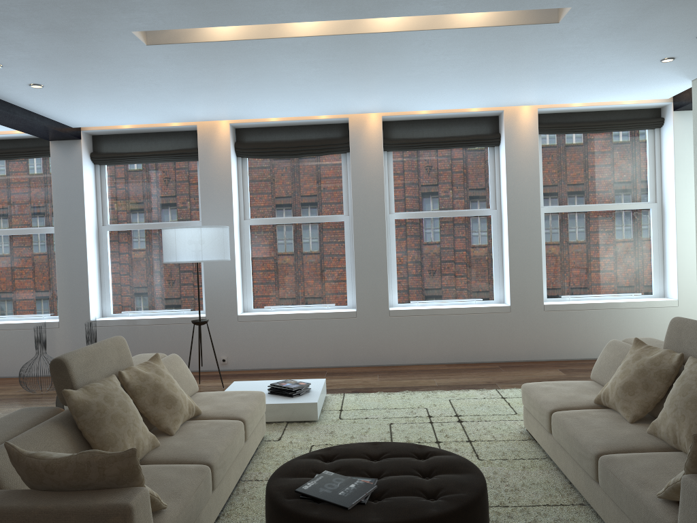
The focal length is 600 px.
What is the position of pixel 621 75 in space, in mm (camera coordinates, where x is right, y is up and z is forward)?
(2627, 1788, 5818)

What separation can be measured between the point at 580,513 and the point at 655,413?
2.58 ft

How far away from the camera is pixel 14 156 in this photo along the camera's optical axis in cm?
768

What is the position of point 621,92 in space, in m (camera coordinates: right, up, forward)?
(2.94, 1.82, 6.51)

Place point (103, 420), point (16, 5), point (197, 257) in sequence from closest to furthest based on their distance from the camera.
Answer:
point (103, 420), point (16, 5), point (197, 257)

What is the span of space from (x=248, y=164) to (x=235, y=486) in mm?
4791

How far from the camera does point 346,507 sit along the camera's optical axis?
2.52 m

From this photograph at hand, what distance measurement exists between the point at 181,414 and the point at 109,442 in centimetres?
77

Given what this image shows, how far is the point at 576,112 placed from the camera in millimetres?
7404

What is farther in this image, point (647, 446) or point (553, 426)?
point (553, 426)

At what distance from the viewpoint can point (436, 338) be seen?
726cm

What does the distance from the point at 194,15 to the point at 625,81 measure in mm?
4319

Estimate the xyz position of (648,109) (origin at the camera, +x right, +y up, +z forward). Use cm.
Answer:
(366, 186, 737)

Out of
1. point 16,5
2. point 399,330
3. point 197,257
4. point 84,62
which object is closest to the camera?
point 16,5

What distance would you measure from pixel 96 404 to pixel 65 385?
0.86ft

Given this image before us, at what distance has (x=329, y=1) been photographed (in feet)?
12.4

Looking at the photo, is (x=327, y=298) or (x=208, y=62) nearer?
(x=208, y=62)

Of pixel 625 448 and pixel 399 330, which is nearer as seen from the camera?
pixel 625 448

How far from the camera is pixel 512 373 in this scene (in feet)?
21.7

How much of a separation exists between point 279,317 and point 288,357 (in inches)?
20.1

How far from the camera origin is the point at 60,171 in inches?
291

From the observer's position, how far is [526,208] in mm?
7176

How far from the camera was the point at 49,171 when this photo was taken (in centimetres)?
778
